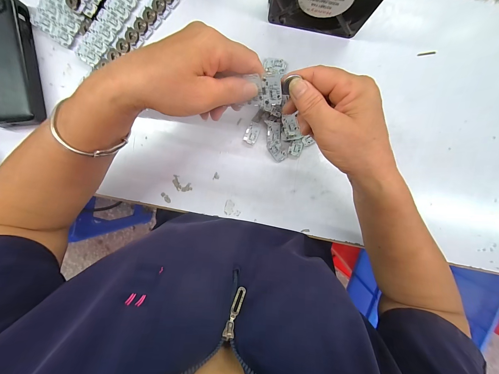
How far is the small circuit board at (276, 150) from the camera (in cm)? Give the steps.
Edge pixels: (271, 142), (282, 161)
Real size ≈ 3.1 cm
Size in the image = √((282 − 271)² + (161 − 142)²) = 22 px
Focal length ≈ 210 px
Depth = focal length × real size ÷ size in the image = 210 × 3.1 ÷ 22 = 29.6 cm
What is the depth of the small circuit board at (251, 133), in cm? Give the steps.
Edge pixels: (256, 122), (247, 144)
Real size ≈ 3.3 cm
Size in the image = √((256 − 247)² + (144 − 122)²) = 24 px
Depth = focal length × real size ÷ size in the image = 210 × 3.3 ÷ 24 = 28.9 cm
